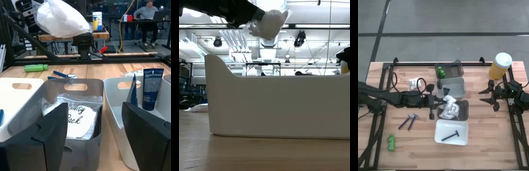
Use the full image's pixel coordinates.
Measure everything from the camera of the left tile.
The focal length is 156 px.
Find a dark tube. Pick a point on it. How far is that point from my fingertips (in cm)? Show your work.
Where the fingertips would meet: at (98, 111), depth ~ 10.9 cm
Dark tube: at (152, 89), depth ~ 35.5 cm
Forward = object depth - fingertip depth = 35.5 - 10.9 = 24.6 cm
Right of the fingertips ~ 14.7 cm
Down from the fingertips ~ -0.9 cm
Distance = sqrt(forward**2 + right**2 + down**2) = sqrt(24.6**2 + 14.7**2 + (-0.9)**2) = 28.7 cm
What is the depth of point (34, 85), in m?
0.387
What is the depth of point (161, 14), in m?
3.515
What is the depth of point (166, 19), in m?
3.587
